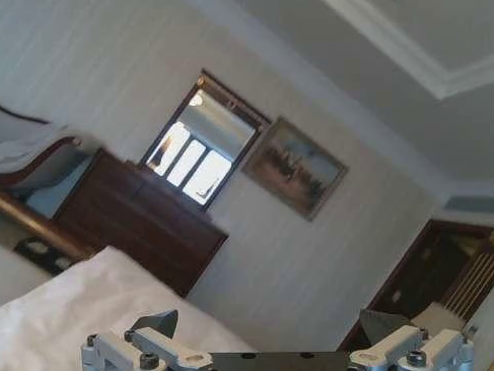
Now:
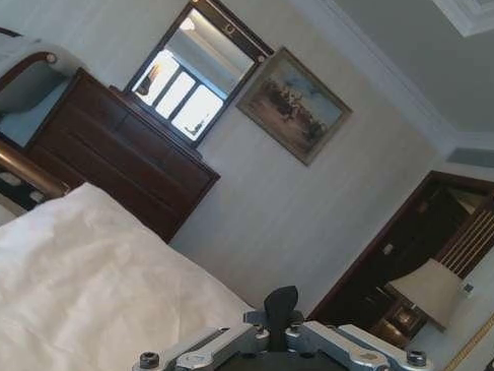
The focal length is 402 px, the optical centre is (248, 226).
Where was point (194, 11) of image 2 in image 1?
[200, 91]
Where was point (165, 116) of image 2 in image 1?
[176, 184]
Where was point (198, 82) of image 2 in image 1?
[208, 149]
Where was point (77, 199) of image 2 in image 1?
[102, 260]
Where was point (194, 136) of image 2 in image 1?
[203, 200]
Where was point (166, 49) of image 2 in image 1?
[179, 121]
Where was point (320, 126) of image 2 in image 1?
[319, 184]
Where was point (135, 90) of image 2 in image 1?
[149, 163]
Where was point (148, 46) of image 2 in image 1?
[161, 122]
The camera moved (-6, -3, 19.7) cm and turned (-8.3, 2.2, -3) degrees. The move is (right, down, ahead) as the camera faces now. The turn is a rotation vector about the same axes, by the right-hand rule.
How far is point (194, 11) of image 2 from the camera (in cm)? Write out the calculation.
In image 1: (200, 91)
Lens distortion: small
Without the rotation = (200, 91) rotated by (8.3, -2.2, 3) degrees = (190, 18)
Shift in y = 18 - 11 = 7 px, too small to triangulate
Depth by eye: about 299.9 cm
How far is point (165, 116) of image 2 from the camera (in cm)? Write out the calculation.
In image 1: (176, 184)
Lens distortion: small
Without the rotation = (176, 184) rotated by (8.3, -2.2, 3) degrees = (162, 119)
Shift in x = 162 - 165 = -3 px, too small to triangulate
Depth by eye: about 316.4 cm
